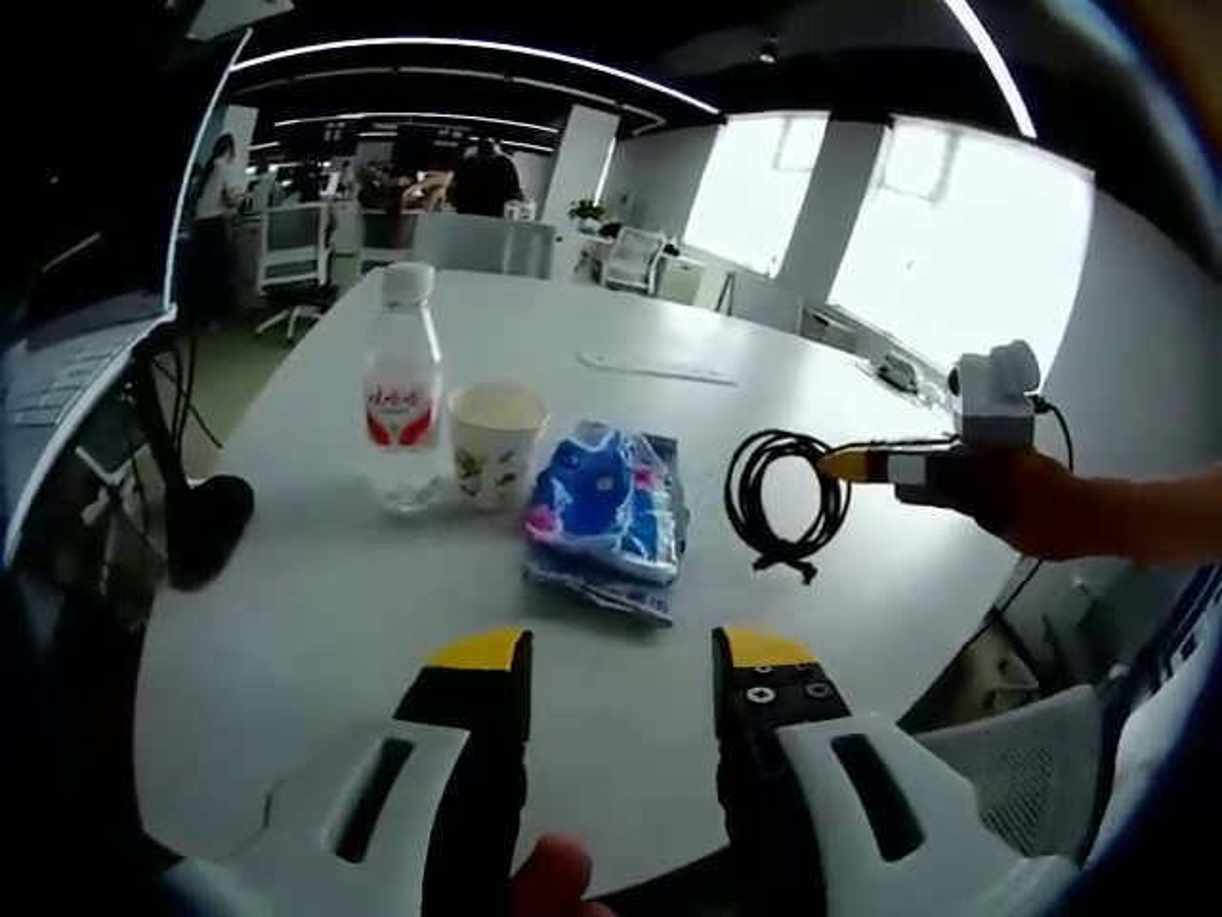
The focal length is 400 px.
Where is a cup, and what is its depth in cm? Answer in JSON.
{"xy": [493, 430], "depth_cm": 25.0}
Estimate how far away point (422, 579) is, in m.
0.230
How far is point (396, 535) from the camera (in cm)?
25.0
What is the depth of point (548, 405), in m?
0.460
